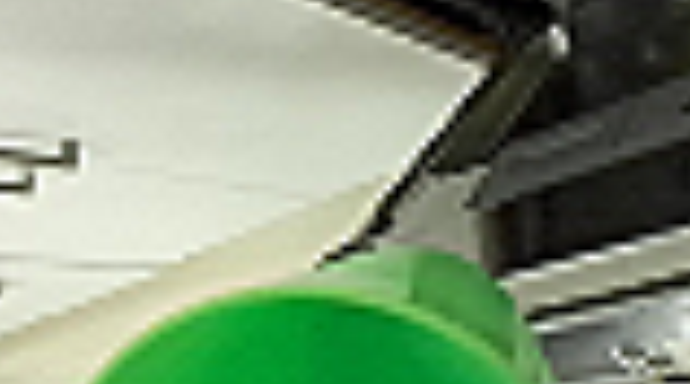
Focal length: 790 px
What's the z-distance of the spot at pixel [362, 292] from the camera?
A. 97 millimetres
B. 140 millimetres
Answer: B
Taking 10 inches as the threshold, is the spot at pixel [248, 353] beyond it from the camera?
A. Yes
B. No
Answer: B
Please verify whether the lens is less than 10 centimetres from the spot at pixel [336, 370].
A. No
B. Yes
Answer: A
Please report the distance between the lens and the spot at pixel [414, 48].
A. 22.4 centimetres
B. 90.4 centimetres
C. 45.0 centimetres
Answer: B
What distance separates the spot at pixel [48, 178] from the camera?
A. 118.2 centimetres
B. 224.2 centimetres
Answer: A
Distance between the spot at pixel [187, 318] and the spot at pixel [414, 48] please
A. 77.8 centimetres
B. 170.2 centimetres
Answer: A
